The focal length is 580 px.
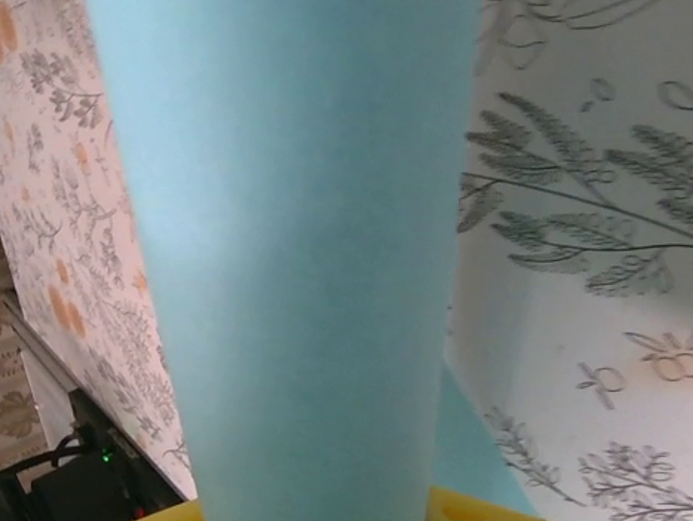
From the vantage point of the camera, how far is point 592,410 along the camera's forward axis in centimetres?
12.9

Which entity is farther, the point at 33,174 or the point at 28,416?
the point at 28,416

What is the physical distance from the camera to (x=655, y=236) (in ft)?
0.360

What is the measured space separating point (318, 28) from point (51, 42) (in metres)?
0.318

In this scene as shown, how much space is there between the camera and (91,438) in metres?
0.467

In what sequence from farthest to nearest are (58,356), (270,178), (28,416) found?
(28,416), (58,356), (270,178)

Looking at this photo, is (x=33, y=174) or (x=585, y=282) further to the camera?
(x=33, y=174)

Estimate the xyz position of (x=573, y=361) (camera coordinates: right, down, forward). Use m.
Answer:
(0.050, 0.022, 0.130)

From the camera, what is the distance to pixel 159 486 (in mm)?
384

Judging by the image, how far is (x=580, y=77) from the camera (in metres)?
0.112

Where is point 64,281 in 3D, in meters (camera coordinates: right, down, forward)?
(-0.209, 0.015, 0.418)

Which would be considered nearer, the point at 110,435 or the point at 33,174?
the point at 33,174

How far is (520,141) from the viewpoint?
0.124 meters

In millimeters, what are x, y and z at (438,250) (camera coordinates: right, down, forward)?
(8, -1, 50)

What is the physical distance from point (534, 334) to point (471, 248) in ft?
0.082

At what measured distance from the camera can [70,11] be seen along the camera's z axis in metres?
0.270

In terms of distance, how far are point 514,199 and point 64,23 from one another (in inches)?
9.90

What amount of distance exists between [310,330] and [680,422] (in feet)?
0.333

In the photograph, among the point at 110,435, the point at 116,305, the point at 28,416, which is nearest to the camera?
the point at 116,305

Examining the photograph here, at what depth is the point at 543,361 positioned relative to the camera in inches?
5.32

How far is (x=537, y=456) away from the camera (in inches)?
5.67

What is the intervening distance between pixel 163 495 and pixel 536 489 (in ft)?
1.011
